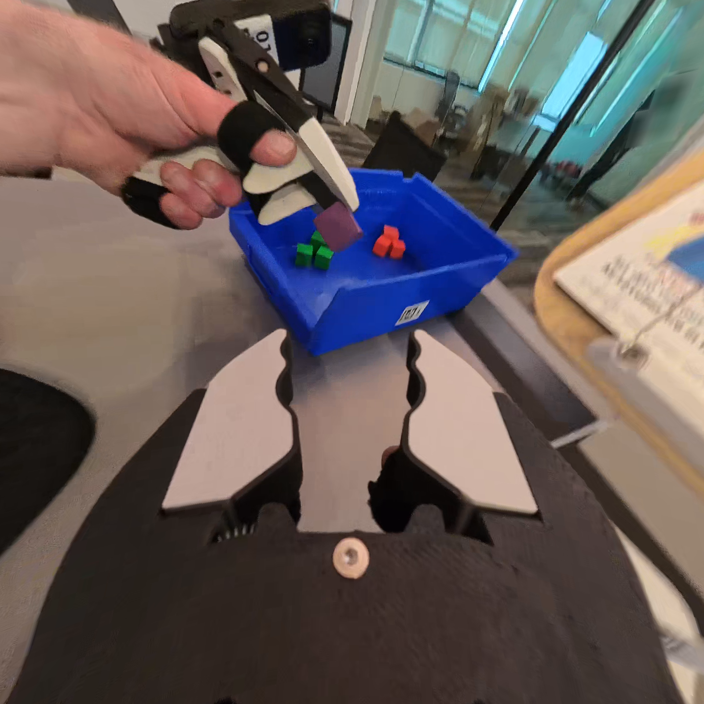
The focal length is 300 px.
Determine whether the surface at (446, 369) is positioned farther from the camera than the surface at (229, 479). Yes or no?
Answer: yes
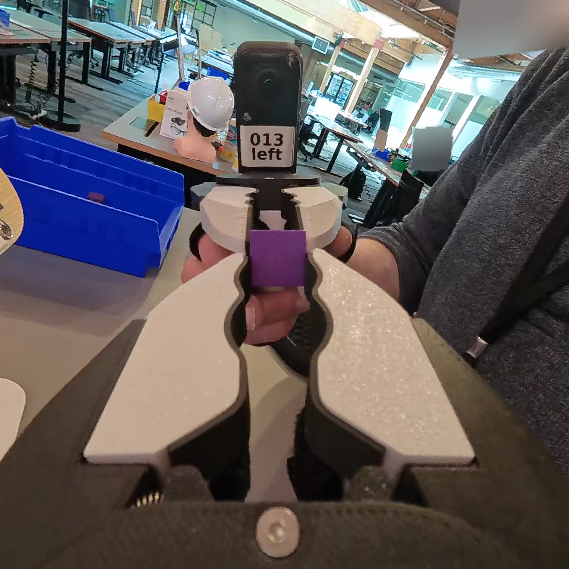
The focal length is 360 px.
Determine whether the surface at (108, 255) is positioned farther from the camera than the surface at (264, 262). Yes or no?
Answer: yes
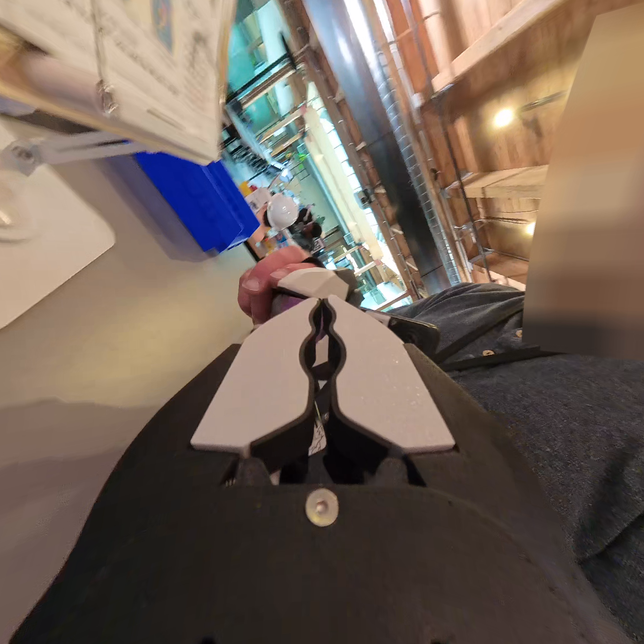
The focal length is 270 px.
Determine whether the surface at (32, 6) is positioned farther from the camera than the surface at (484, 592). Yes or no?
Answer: yes
